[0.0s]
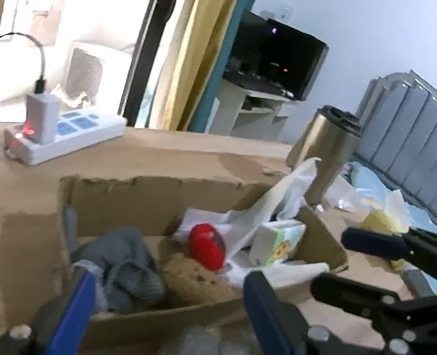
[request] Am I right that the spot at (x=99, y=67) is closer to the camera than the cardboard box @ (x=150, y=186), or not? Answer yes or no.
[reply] no
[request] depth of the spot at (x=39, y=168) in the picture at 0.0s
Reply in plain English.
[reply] Roughly 0.31 m.
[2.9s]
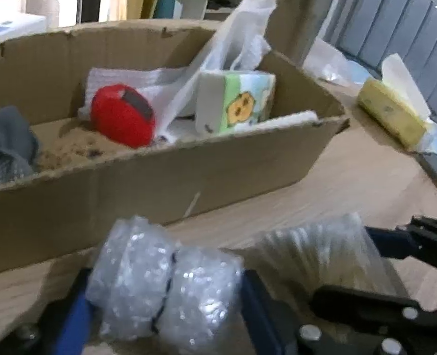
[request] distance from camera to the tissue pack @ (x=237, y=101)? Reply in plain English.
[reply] 0.19 m, roughly.
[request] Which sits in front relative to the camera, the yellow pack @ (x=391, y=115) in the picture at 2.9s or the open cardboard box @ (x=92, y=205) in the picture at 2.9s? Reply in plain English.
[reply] The open cardboard box, by the look of it.
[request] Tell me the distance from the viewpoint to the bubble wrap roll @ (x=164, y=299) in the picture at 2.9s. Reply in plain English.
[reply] I'd say 0.09 m.
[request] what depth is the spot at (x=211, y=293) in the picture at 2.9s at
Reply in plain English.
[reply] I'd estimate 0.10 m.
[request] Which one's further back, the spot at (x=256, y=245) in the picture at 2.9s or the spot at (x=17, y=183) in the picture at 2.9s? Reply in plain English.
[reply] The spot at (x=256, y=245) in the picture at 2.9s is more distant.
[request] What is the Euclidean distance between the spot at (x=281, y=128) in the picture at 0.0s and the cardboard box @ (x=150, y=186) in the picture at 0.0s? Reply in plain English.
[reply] They're about 1.92 m apart.
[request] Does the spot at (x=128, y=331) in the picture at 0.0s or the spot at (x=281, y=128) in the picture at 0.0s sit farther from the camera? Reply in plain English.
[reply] the spot at (x=281, y=128) in the picture at 0.0s
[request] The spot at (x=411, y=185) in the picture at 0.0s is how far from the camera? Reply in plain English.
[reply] Around 1.99 m.
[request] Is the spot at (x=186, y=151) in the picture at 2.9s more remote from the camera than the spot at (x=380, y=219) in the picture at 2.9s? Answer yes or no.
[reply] no
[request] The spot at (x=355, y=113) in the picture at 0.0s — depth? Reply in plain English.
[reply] That's 2.04 m.
